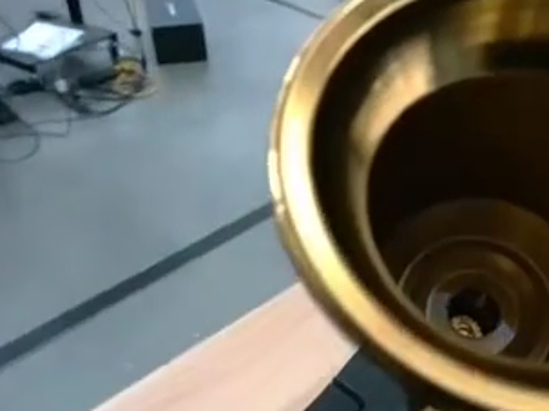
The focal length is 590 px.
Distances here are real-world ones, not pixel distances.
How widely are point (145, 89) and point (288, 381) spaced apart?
2.71 metres

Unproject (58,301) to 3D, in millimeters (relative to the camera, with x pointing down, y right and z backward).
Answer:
(289, -630, -1871)

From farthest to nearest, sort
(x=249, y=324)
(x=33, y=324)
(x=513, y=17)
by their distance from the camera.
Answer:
(x=33, y=324), (x=249, y=324), (x=513, y=17)

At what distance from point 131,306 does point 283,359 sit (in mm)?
1477

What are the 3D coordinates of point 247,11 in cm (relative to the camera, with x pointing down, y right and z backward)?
(-121.3, -15.2, -382.2)

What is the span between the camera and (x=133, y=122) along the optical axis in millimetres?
2716

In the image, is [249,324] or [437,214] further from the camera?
[249,324]

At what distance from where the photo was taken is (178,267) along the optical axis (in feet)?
6.41

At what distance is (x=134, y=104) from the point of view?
9.357 ft

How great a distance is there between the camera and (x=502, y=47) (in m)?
0.10

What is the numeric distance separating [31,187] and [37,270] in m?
0.48

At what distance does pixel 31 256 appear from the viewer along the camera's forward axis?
6.693 feet

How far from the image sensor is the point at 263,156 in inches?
97.18

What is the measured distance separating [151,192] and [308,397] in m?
1.97

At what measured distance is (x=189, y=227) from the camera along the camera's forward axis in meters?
2.12

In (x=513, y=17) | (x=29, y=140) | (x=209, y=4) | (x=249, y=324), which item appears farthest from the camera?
(x=209, y=4)

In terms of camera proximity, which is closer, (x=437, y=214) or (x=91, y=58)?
(x=437, y=214)

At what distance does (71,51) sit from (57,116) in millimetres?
411

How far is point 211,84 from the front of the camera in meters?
3.00

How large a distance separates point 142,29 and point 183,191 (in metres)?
1.45

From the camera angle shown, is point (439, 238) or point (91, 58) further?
point (91, 58)

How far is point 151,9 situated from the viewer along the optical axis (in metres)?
3.28

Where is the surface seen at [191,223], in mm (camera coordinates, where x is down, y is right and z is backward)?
(66, -280, -2135)
